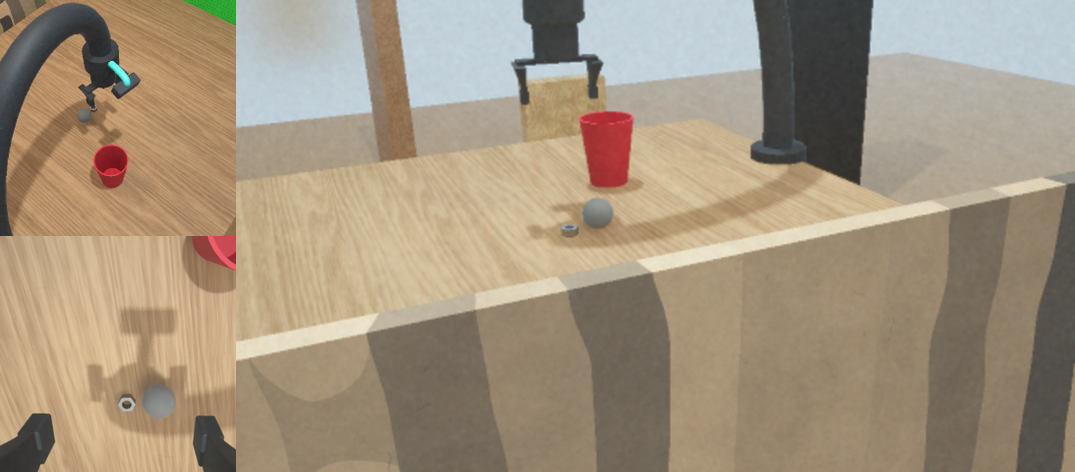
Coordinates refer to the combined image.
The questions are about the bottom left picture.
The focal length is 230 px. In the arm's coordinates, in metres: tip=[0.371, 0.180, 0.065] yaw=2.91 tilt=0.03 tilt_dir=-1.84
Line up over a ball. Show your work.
Ball: pixel (159, 401)
Spot straight below the gripper: (134, 344)
Gap right in the picture: about 0.028 m
Gap up in the picture: about -0.054 m
Picture right, in the arm's axes = (cos(yaw), sin(yaw)) = (cos(2.91), sin(2.91)) = (-0.973, 0.230)
Picture up, in the arm's axes = (-sin(yaw), cos(yaw)) = (-0.230, -0.973)
Move = gap right * picture right + gap up * picture up = 0.028 * (-0.973, 0.230) + (-0.054) * (-0.230, -0.973) = (-0.015, 0.059) m
Goal = tip + move = (0.371, 0.180) + (-0.015, 0.059) = (0.356, 0.239) m
Distance to move = sqrt((-0.015)^2 + 0.059^2) = 0.061 m
Lined up already (within 0.02 m)? 0.061 >= 0.02, so no
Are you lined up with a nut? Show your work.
Nut: pixel (125, 406)
Spot straight below the gripper: (134, 344)
Gap right in the picture: about -0.013 m
Gap up in the picture: about -0.081 m
Picture right, in the arm's axes = (cos(yaw), sin(yaw)) = (cos(2.91), sin(2.91)) = (-0.973, 0.230)
Picture up, in the arm's axes = (-sin(yaw), cos(yaw)) = (-0.230, -0.973)
Move = gap right * picture right + gap up * picture up = -0.013 * (-0.973, 0.230) + (-0.081) * (-0.230, -0.973) = (0.031, 0.076) m
Goal = tip + move = (0.371, 0.180) + (0.031, 0.076) = (0.402, 0.256) m
Distance to move = sqrt(0.031^2 + 0.076^2) = 0.082 m
Lined up (within 0.02 m)? 0.082 >= 0.02, so no
